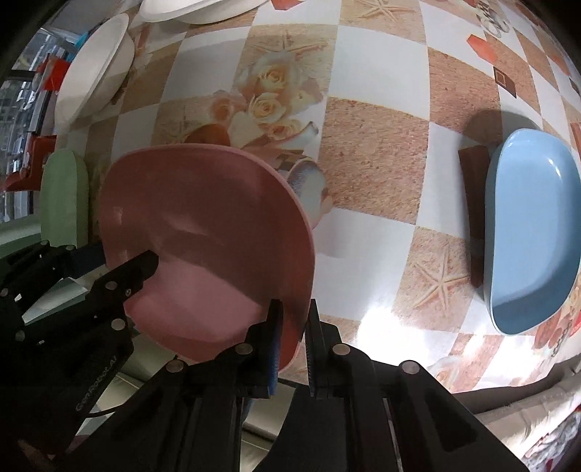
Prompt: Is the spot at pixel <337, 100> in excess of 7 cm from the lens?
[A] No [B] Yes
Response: [B]

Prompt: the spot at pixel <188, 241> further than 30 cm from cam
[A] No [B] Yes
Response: [A]

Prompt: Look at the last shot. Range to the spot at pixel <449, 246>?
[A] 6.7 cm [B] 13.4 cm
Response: [B]

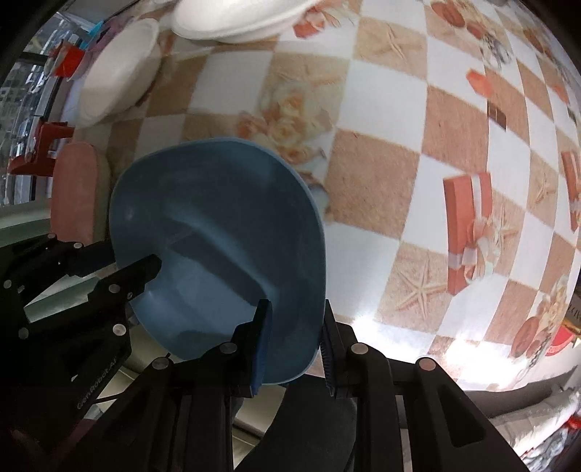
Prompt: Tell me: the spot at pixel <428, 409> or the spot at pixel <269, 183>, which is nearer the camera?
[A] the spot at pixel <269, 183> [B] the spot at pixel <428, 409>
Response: [B]

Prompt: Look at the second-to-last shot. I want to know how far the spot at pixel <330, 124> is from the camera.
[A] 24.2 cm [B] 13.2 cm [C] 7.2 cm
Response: [B]

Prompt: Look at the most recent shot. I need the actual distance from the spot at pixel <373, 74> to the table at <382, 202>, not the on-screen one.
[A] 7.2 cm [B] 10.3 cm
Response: [B]

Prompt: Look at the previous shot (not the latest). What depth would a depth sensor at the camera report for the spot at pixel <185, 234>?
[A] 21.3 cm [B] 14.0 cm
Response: [B]

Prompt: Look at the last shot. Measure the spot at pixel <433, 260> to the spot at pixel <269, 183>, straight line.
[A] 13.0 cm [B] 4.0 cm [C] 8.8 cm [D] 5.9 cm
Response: [A]

